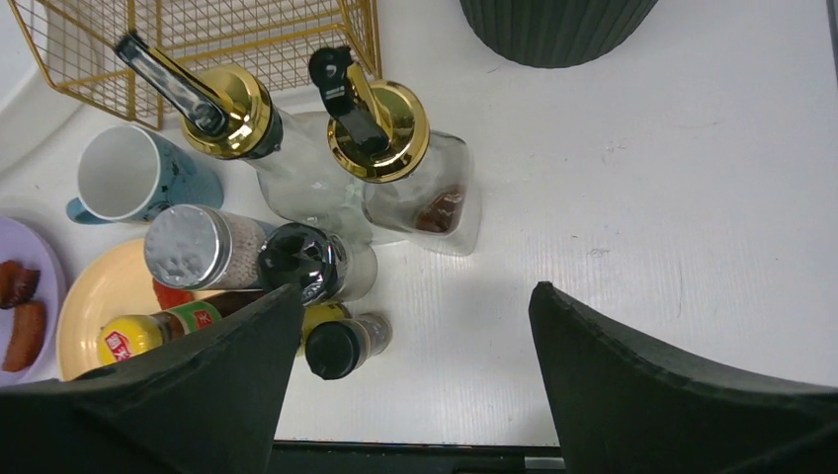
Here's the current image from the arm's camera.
Which way, leftward or rightward in the camera's view, must the gold pourer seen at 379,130 be slid to knock into the blue mug?
Leftward
To close up the packing gap between the gripper and the blue mug, which direction should the blue mug be pushed, as seen from the camera, right or left?
Right
Assuming x increases rightward, does the yellow plate seen at 112,291 have a larger x-coordinate than the image's centre pixel?
No
